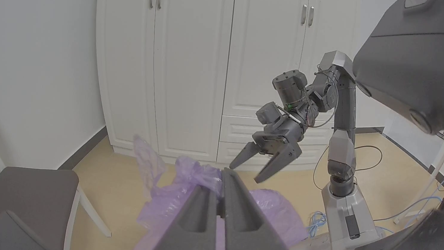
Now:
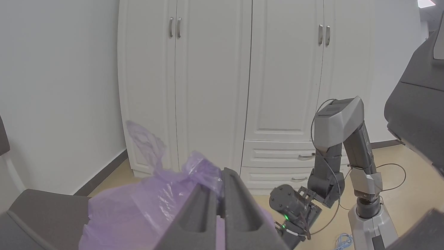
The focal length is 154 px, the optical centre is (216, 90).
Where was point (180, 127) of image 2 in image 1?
[159, 101]
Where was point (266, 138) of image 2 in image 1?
[244, 113]
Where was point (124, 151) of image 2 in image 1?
[103, 128]
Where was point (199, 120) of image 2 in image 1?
[177, 93]
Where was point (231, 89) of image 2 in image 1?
[210, 63]
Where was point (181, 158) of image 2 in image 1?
[160, 132]
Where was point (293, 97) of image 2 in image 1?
[272, 74]
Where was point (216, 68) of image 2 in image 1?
[196, 41]
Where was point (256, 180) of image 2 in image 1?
[234, 155]
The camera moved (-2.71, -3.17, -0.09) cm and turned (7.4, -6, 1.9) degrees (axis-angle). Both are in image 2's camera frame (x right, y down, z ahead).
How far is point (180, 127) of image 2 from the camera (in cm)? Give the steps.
In image 1: (159, 101)
Lens distortion: small
Without the rotation = (159, 101) rotated by (-7.4, 6, -1.9) degrees = (177, 122)
Parallax in y = 122 - 127 = -5 px, too small to triangulate
Depth ≈ 87.6 cm
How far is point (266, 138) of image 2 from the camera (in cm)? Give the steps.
In image 1: (244, 113)
Lens distortion: small
Without the rotation = (244, 113) rotated by (-7.4, 6, -1.9) degrees = (263, 133)
Parallax in y = 133 - 138 = -5 px, too small to triangulate
Depth ≈ 82.9 cm
